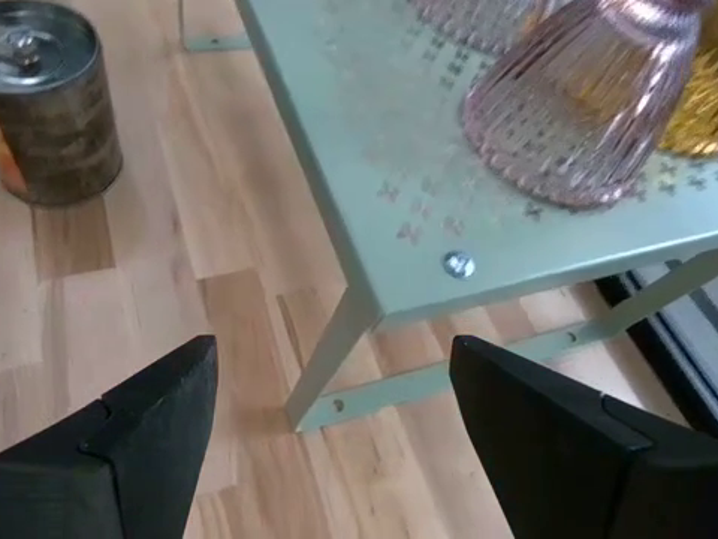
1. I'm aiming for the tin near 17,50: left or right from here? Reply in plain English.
The tin near 17,50 is positioned to the gripper's left.
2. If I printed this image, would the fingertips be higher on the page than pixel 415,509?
Yes.
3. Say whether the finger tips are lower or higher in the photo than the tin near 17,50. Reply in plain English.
In the photo, the finger tips appear lower than the tin near 17,50.
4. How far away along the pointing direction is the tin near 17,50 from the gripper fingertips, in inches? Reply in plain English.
The remaining forward travel before the fingers are even with the tin near 17,50 is 7 in.
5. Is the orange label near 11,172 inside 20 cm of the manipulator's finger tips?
No
